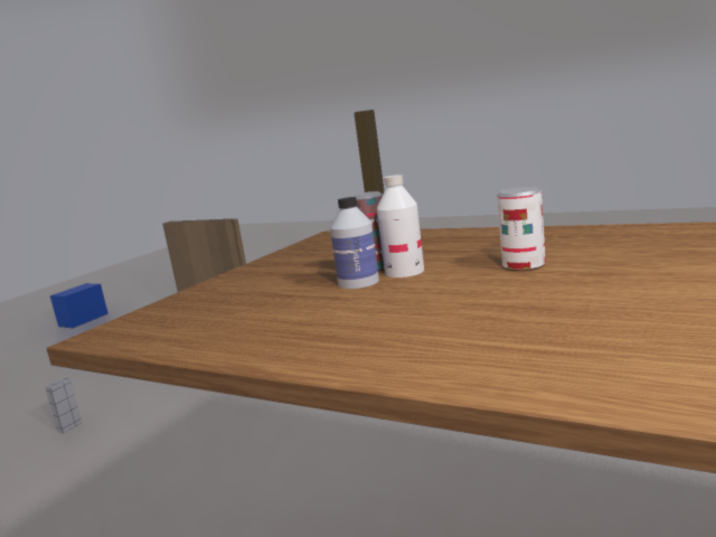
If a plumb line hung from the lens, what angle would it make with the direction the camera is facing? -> ~76°.
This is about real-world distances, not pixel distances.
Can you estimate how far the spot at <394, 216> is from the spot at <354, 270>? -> ~0.11 metres.
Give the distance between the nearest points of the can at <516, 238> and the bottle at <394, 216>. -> ~0.13 metres.
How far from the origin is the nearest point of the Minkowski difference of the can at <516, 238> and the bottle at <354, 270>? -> ~0.20 metres.
